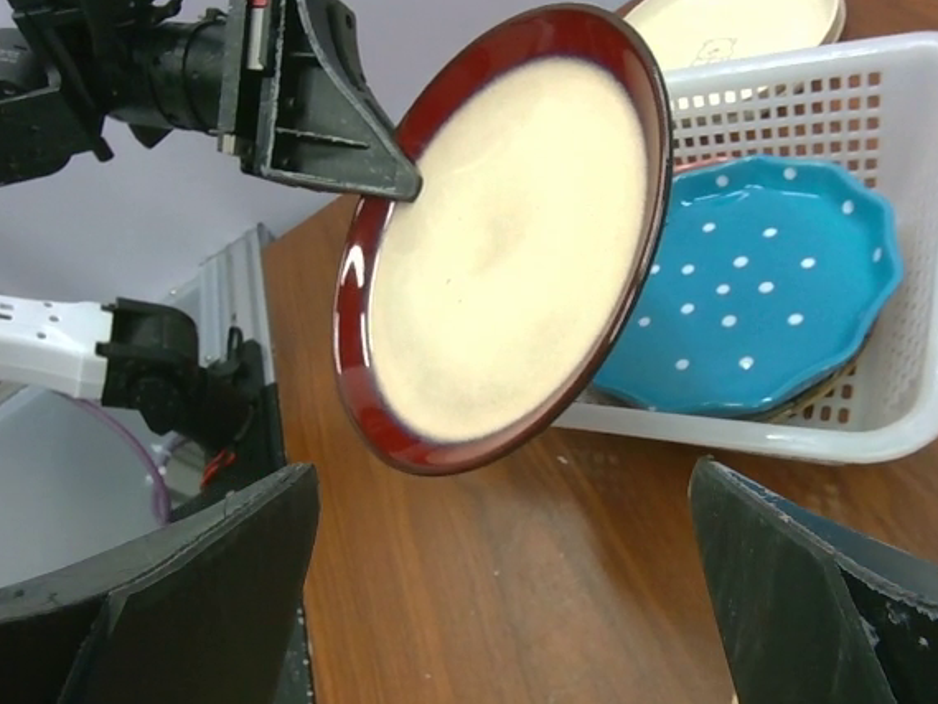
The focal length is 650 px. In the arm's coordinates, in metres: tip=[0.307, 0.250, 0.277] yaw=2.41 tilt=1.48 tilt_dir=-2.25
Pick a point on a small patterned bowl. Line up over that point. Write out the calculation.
Small patterned bowl: at (778, 267)
Going straight down, the gripper lands at: (711, 677)
Offset right in the picture ~ 0.086 m
Offset up in the picture ~ 0.210 m
Picture right, in the arm's axes = (cos(yaw), sin(yaw)) = (cos(2.41), sin(2.41)) = (-0.744, 0.668)
Picture up, in the arm's axes = (-sin(yaw), cos(yaw)) = (-0.668, -0.744)
Move = offset right * picture right + offset up * picture up = 0.086 * (-0.744, 0.668) + 0.210 * (-0.668, -0.744) = (-0.204, -0.099) m
Target = tip + move = (0.307, 0.250) + (-0.204, -0.099) = (0.103, 0.151) m
Distance to move = sqrt((-0.204)**2 + (-0.099)**2) = 0.227 m
Lined up to begin with (within 0.02 m)? 0.227 >= 0.02, so no
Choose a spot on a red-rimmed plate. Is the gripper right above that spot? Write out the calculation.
Red-rimmed plate: at (587, 33)
Going straight down, the gripper lands at: (711, 677)
Offset right in the picture ~ 0.031 m, ignoring height (the point only appears left of the landing spot because of the viewpoint)
Offset up in the picture ~ 0.189 m
Picture right, in the arm's axes = (cos(yaw), sin(yaw)) = (cos(2.41), sin(2.41)) = (-0.744, 0.668)
Picture up, in the arm's axes = (-sin(yaw), cos(yaw)) = (-0.668, -0.744)
Move = offset right * picture right + offset up * picture up = 0.031 * (-0.744, 0.668) + 0.189 * (-0.668, -0.744) = (-0.149, -0.120) m
Target = tip + move = (0.307, 0.250) + (-0.149, -0.120) = (0.158, 0.130) m
Distance to move = sqrt((-0.149)**2 + (-0.120)**2) = 0.191 m
Lined up (within 0.02 m)? 0.191 >= 0.02, so no
